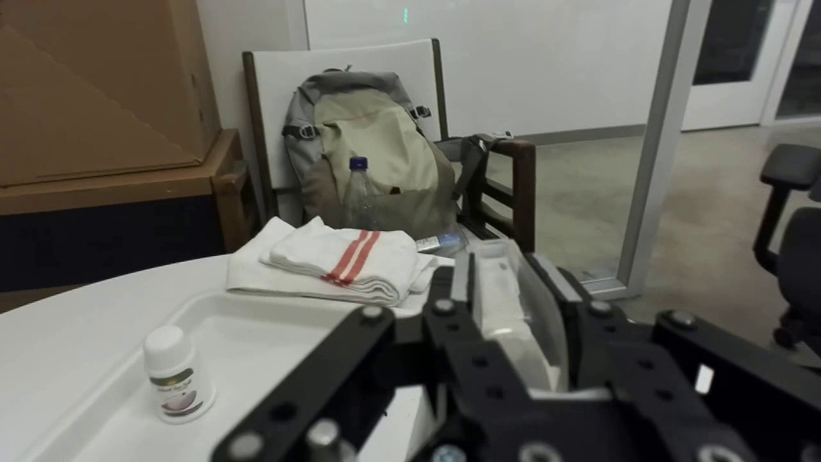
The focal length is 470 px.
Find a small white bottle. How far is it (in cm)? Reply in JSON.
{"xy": [177, 376], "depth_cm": 35.6}
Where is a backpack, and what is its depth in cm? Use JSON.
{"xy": [351, 116], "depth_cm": 107.6}
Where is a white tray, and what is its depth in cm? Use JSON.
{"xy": [254, 332], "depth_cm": 47.4}
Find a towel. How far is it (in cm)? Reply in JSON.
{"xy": [254, 276], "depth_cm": 48.9}
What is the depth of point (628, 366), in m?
0.099
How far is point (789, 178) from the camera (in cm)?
100.1
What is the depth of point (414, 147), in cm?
97.6
